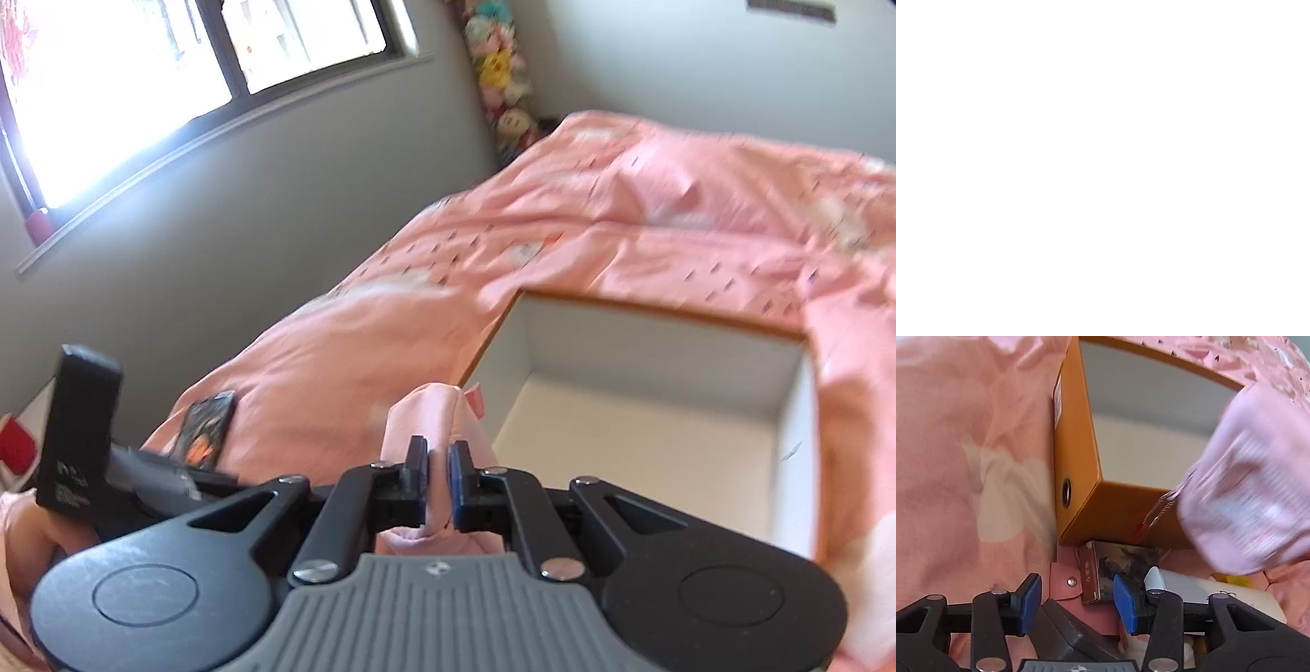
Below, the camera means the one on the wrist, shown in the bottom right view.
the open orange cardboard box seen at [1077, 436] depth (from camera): 24 centimeters.
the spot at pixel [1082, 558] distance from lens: 27 centimeters.
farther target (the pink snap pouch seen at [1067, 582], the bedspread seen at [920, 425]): The pink snap pouch.
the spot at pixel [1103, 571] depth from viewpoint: 26 centimeters.
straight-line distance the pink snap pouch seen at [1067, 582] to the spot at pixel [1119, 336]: 45 centimeters.
